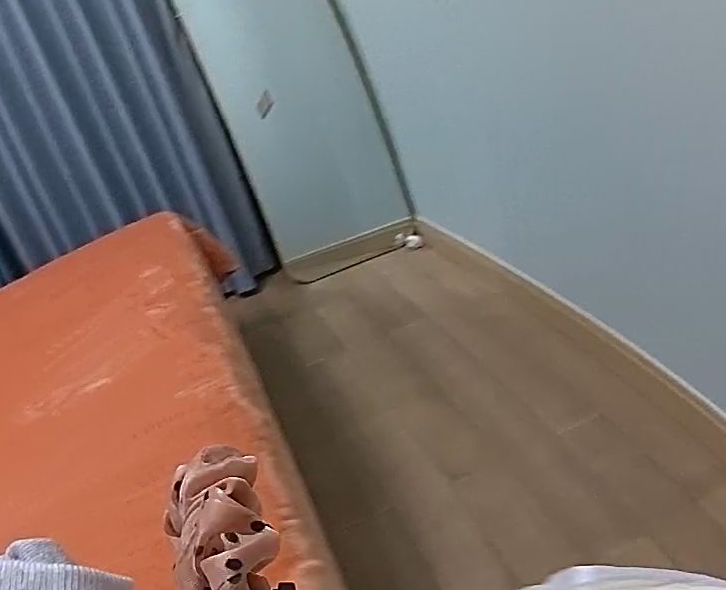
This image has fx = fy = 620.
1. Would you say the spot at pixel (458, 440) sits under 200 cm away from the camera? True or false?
True
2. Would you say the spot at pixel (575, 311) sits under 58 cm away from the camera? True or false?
False
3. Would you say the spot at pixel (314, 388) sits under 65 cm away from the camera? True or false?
False
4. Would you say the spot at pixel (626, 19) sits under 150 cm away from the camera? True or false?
True
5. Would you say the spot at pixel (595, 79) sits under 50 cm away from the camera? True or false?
False
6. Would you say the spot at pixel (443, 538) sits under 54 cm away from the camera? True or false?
False
